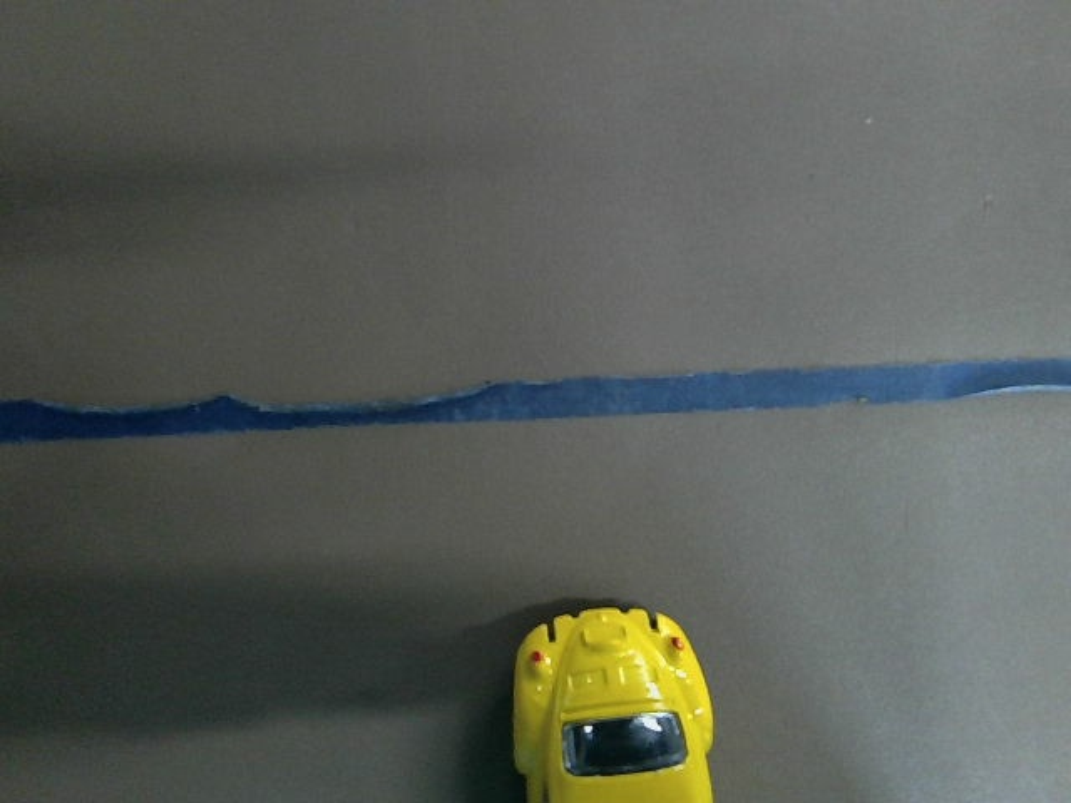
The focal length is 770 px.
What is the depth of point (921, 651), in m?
0.203
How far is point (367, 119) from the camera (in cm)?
18.4
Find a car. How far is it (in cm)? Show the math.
Position in the image: (611, 695)
Edge pixels: (514, 705), (712, 705)
Apparent span = 712 − 514 = 198 px
True span ≈ 4.5 cm
Distance from the camera = focal length × true span / apparent span = 770 × 4.5 / 198 = 17.5 cm
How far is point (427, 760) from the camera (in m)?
0.196
